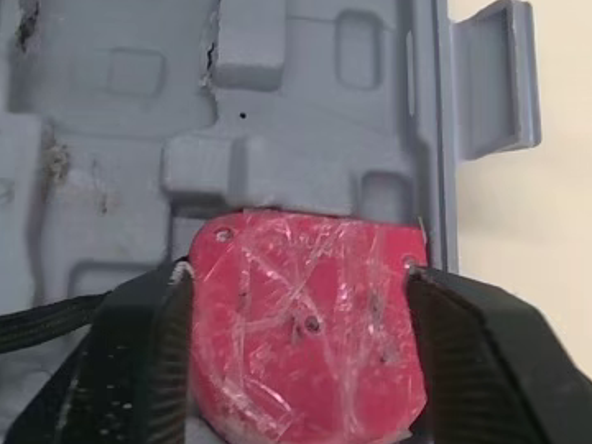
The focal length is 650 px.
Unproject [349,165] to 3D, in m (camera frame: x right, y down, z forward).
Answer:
(0.014, -0.015, 0.169)

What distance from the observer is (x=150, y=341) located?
0.246 ft

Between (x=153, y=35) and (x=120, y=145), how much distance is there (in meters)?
0.03

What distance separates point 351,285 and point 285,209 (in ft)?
0.09

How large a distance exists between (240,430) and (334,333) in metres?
0.03

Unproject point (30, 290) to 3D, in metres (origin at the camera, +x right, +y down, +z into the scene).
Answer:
(-0.060, 0.016, 0.142)

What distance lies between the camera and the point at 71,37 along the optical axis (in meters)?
0.17

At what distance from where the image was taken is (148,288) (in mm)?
91

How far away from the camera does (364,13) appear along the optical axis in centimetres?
18.5

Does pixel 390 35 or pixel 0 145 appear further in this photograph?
pixel 390 35

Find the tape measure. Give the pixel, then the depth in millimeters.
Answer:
[301,352], 144 millimeters

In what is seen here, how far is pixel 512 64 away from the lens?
0.536ft

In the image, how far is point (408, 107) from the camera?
177mm

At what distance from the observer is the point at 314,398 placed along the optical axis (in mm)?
140

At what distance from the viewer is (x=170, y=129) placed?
0.17 meters

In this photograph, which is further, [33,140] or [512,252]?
[512,252]

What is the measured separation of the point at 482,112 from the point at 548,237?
0.04 m

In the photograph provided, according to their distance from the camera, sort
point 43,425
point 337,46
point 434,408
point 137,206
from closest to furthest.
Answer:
1. point 43,425
2. point 434,408
3. point 137,206
4. point 337,46
